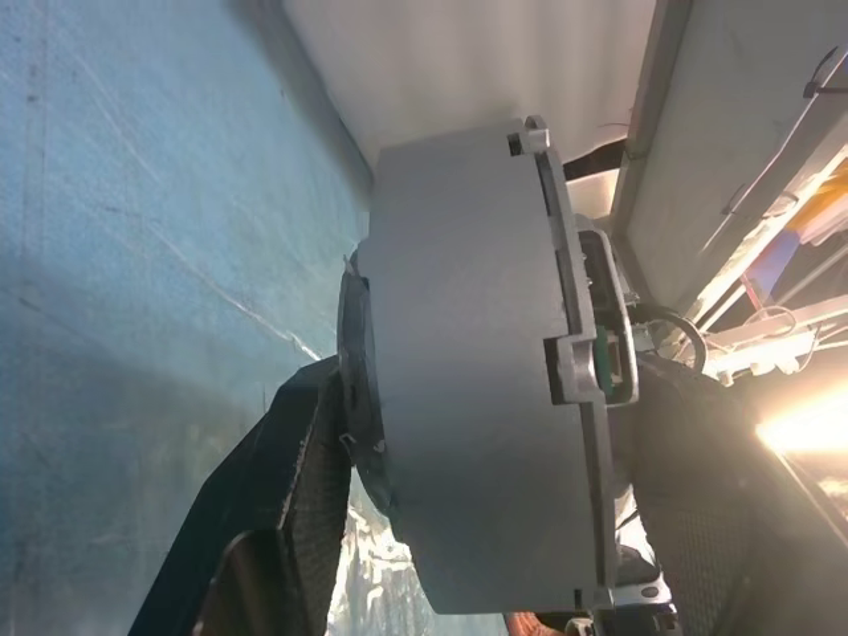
The estimated length of the squat silver motor housing is 8.6 centimetres.
From the image, the width of the squat silver motor housing is estimated at 4.2 centimetres.
